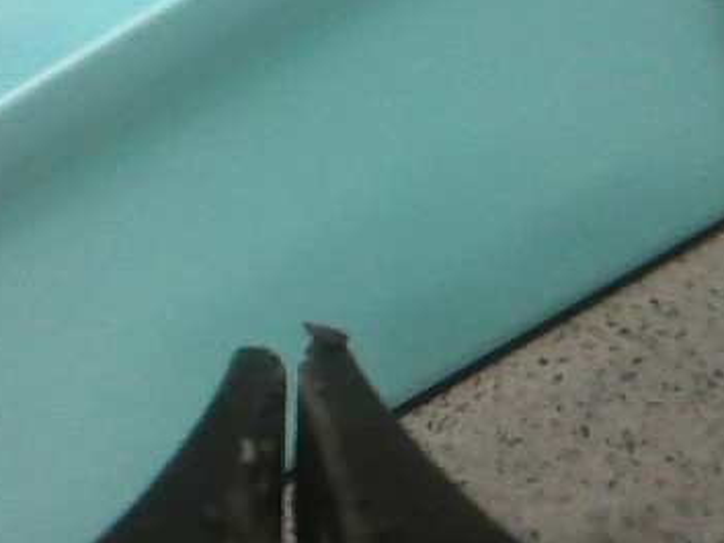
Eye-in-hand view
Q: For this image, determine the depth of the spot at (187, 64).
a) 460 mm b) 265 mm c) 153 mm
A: c) 153 mm
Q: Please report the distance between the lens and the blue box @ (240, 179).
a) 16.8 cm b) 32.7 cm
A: a) 16.8 cm
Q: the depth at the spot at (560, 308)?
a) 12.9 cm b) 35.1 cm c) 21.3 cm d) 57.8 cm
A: c) 21.3 cm
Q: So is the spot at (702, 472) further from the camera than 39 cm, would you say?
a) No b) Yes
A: a) No
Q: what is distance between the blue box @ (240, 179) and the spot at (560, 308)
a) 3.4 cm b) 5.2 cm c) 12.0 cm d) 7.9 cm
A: d) 7.9 cm
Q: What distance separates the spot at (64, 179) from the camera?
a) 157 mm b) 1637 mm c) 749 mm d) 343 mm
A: a) 157 mm
